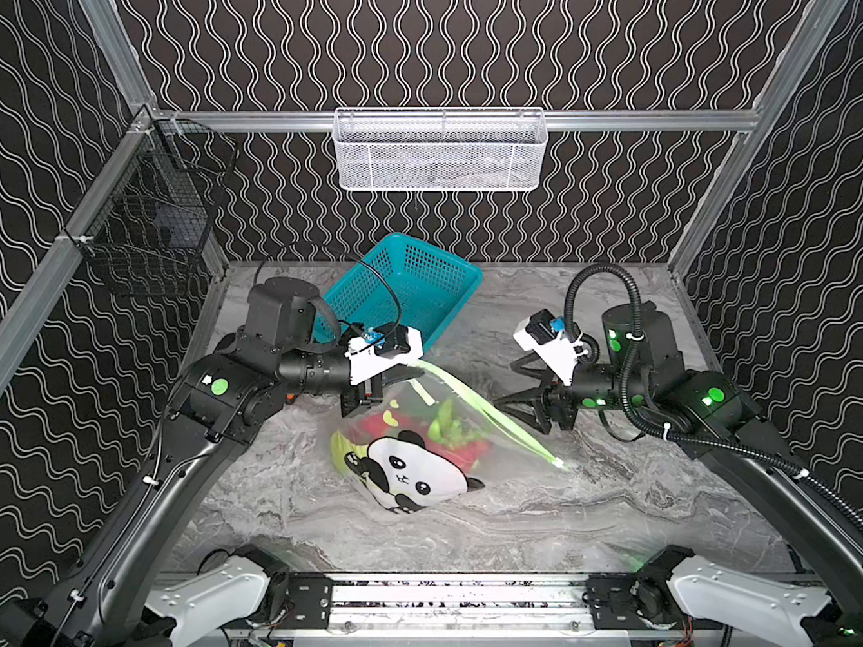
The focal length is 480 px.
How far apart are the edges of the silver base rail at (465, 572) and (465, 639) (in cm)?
9.2
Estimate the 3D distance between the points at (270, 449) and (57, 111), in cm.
65.2
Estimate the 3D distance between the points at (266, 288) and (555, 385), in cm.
35.6
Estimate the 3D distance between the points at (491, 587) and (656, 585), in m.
0.252
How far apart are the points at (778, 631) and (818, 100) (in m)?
0.831
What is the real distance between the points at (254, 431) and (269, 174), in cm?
76.4
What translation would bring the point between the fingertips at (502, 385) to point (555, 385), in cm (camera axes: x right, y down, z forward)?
5.1, -1.2, -8.6
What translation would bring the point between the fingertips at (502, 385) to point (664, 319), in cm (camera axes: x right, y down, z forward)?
14.6, -9.3, -16.5
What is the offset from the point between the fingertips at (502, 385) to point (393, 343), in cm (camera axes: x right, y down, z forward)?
-14.1, -7.0, -19.3
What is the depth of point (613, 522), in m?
0.845
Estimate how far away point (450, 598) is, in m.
0.773
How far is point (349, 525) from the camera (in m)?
0.842
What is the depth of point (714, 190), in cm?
107.4
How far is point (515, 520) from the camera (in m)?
0.845
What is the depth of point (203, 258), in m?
1.223
